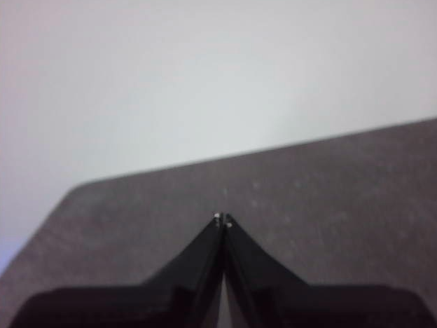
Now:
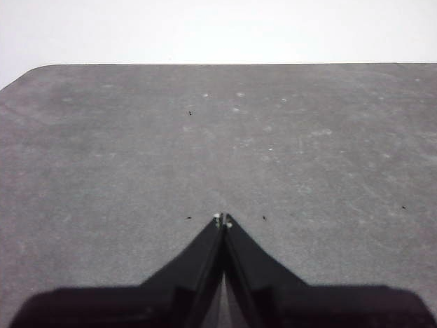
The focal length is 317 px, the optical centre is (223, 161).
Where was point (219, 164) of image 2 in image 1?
hidden
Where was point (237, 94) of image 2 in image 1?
[253, 186]
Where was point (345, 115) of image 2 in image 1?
[357, 195]
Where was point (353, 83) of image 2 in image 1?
[360, 156]
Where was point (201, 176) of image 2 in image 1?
hidden
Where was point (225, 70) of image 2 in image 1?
[239, 161]
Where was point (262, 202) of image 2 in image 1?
hidden
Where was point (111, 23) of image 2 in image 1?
[134, 139]
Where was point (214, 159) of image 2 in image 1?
hidden
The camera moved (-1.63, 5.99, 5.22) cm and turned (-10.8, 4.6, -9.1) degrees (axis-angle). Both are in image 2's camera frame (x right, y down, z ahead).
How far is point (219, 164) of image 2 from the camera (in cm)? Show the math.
In image 1: hidden, so can't triangulate
Depth by eye ≈ 38.9 cm
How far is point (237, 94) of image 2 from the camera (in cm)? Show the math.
In image 1: (253, 186)
Lens distortion: small
Without the rotation = (253, 186) rotated by (10.8, -4.6, 9.1) degrees = (228, 129)
Shift in y = 129 − 94 = 35 px
Pixels from centre = 129 − 161 = -32 px
Depth = (focal length × move down − pixels from centre × move ahead) / shift = (317 × 5.99 − (-32) × 5.22) / 35 = (1898.83 − (-167.04)) / 35 = 2065.87 / 35 = 59.0 cm
